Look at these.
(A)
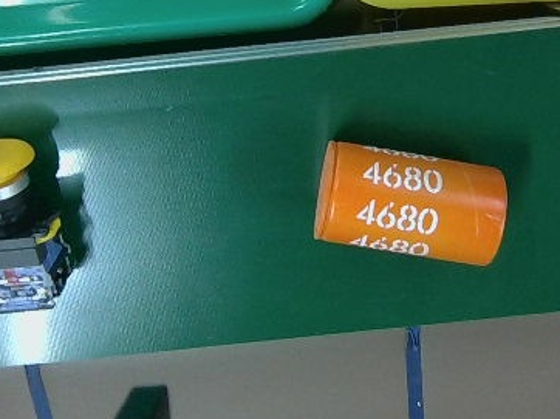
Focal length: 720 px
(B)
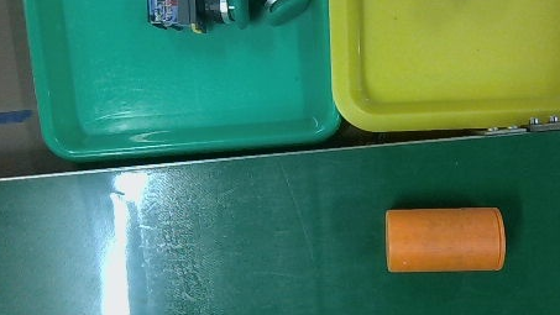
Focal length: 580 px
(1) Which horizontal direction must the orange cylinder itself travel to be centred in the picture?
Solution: Left.
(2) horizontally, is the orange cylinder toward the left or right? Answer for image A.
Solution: Right.
